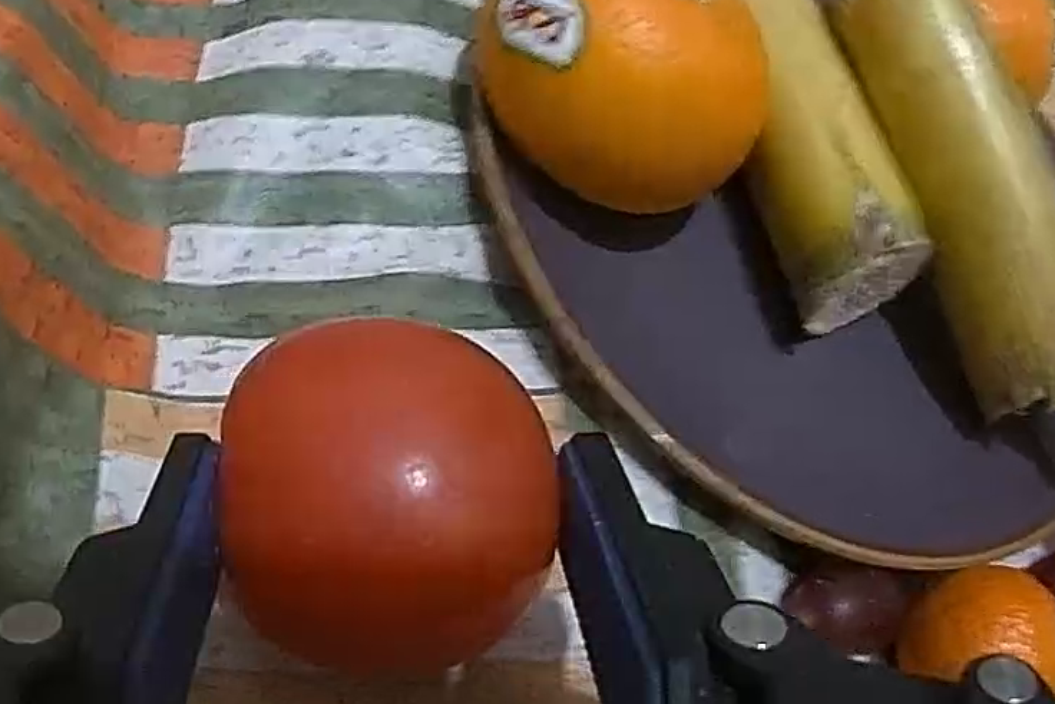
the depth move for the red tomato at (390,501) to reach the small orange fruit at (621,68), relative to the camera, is farther
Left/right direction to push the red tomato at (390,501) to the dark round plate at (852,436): right.
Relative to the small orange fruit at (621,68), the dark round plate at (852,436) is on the right in the image.
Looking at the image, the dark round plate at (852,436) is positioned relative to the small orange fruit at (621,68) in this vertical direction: down.
